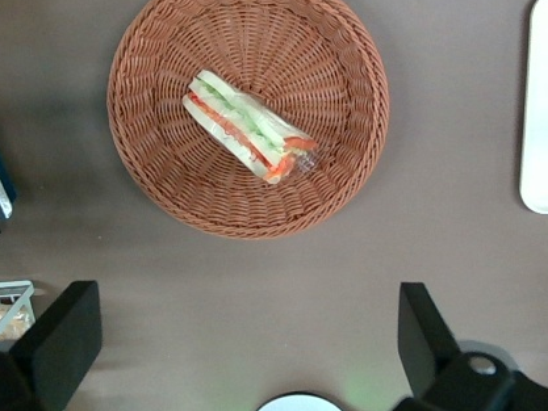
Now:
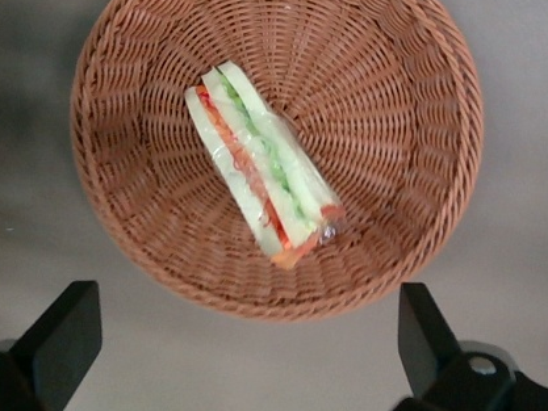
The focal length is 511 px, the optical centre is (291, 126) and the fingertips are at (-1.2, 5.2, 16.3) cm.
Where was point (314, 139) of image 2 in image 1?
[278, 102]
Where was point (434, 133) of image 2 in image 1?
[354, 69]
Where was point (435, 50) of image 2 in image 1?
[329, 15]
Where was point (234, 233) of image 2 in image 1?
[249, 185]
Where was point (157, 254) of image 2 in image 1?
[201, 214]
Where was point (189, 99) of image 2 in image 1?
[186, 103]
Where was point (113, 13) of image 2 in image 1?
[118, 65]
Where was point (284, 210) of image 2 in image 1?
[262, 147]
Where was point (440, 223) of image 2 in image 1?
[376, 127]
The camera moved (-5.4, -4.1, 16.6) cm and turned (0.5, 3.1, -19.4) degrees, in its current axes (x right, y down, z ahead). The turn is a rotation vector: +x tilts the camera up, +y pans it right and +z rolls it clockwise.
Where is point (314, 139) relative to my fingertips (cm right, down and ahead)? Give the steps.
Same point in image 1: (278, 102)
Lens distortion: small
Without the rotation = (278, 102) rotated by (-0.5, -3.1, 19.4) degrees = (259, 99)
Shift in x = 259 - 314 = -55 px
Pixels from centre = 259 - 291 = -32 px
Depth = (focal length * move right - pixels from centre * move ahead) / shift = (511 * (-5.4) - (-32) * 16.6) / (-55) = (-2759.4 - (-531.2)) / (-55) = -2228.2 / (-55) = 40.5 cm
Right of the camera = (x - centre x) * depth / focal length = (314 - 291) * 40.5 / 511 = 1.8 cm
Down from the camera = (y - centre y) * depth / focal length = (139 - 126) * 40.5 / 511 = 1.0 cm
From the fingertips = (right, down, depth) - fingertips = (1.8, 1.0, 40.5) - (-1.2, 5.2, 16.3) = (3.0, -4.2, 24.2) cm
Between the fingers? no
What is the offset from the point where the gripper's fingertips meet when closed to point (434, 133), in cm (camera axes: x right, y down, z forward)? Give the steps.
Same point in image 1: (354, 69)
Lens distortion: small
Without the rotation = (354, 69) rotated by (-0.5, -3.1, 19.4) degrees = (341, 93)
Shift in x = 341 - 434 = -93 px
Pixels from centre = 341 - 291 = 50 px
Depth = (focal length * move right - pixels from centre * move ahead) / shift = (511 * (-5.4) - 50 * 16.6) / (-93) = (-2759.4 - 830) / (-93) = -3589.4 / (-93) = 38.6 cm
Right of the camera = (x - centre x) * depth / focal length = (434 - 291) * 38.6 / 511 = 10.8 cm
Down from the camera = (y - centre y) * depth / focal length = (133 - 126) * 38.6 / 511 = 0.5 cm
From the fingertips = (right, down, depth) - fingertips = (10.8, 0.5, 38.6) - (-1.2, 5.2, 16.3) = (12.0, -4.7, 22.3) cm
Between the fingers? no
